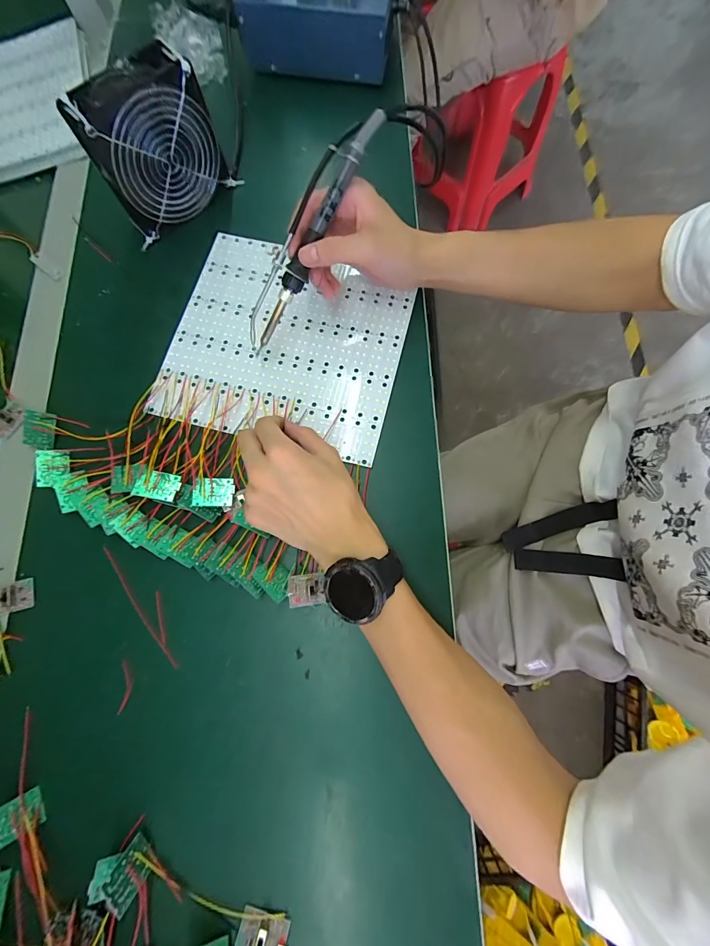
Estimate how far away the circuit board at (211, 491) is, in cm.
34.0
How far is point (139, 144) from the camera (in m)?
0.352
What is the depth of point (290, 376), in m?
0.388
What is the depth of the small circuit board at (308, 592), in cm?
31.4
